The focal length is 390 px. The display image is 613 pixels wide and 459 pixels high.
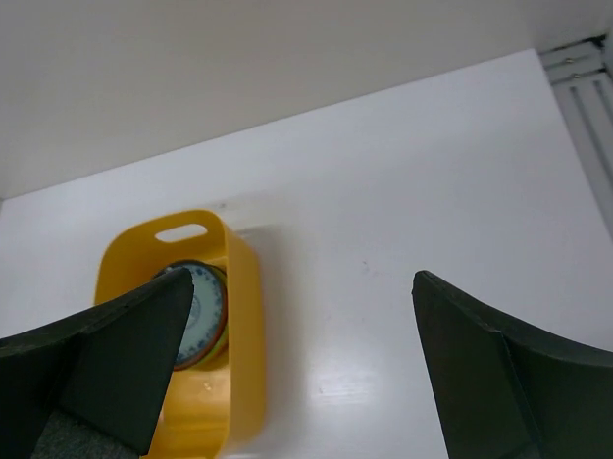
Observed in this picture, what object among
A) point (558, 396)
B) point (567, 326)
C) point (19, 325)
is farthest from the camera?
point (19, 325)

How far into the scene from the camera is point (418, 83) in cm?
60.5

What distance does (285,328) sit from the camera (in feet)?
1.76

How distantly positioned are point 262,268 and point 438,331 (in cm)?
47.9

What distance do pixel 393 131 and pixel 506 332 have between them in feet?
1.78

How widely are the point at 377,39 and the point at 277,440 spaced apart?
1.815 ft

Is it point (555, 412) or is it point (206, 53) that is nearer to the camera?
point (555, 412)

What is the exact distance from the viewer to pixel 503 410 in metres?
0.08

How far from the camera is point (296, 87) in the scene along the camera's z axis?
2.000 feet

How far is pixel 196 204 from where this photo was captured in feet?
2.21

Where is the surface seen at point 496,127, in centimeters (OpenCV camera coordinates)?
(26.9, -14.4, 53.5)

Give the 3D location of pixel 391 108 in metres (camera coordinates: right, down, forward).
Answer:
(0.135, -0.192, 0.606)

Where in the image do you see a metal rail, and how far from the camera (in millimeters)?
(587, 84), 526 millimeters

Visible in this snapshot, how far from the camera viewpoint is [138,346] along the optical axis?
10.6 cm

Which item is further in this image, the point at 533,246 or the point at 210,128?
the point at 210,128

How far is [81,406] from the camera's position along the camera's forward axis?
82mm

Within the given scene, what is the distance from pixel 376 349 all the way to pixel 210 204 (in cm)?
36.4

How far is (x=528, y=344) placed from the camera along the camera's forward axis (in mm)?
75
